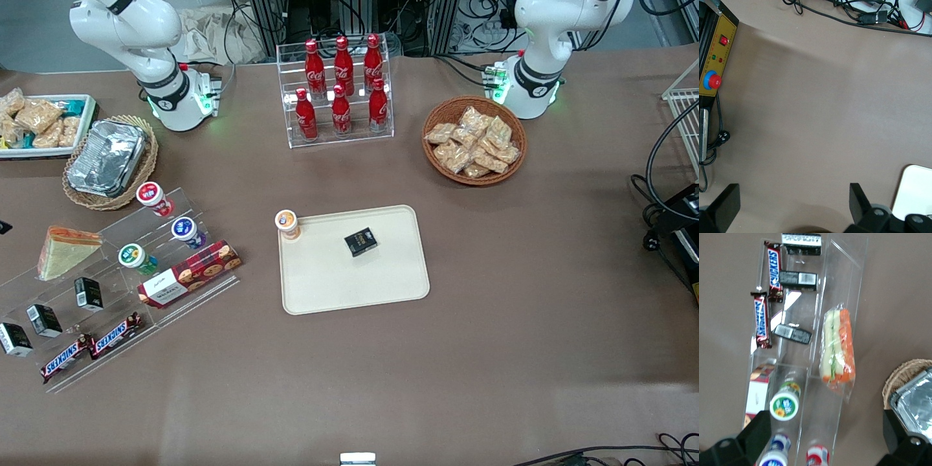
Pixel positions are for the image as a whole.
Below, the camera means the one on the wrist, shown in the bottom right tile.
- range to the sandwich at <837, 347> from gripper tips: 0.172 m
